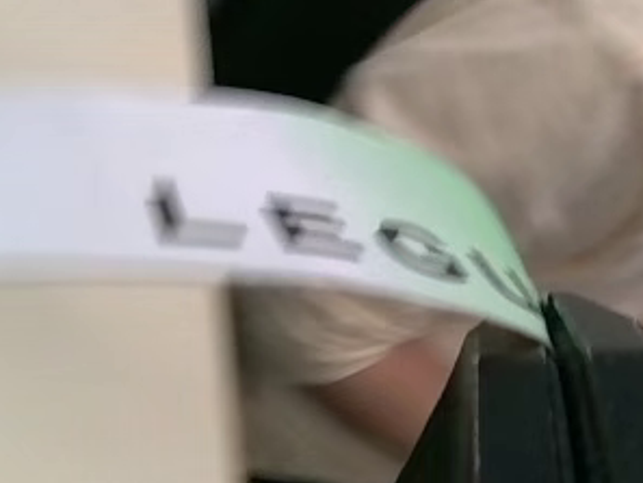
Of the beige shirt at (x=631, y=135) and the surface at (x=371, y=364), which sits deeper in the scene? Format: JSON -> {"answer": "surface at (x=371, y=364)"}
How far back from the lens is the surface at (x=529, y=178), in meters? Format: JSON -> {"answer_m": 0.441}
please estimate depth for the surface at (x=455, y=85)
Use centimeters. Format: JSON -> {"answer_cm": 44.6}
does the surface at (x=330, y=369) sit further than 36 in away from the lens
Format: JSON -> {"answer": false}
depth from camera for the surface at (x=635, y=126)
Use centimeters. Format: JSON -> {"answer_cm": 41.8}
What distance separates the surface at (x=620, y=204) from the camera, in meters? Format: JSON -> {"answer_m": 0.453}
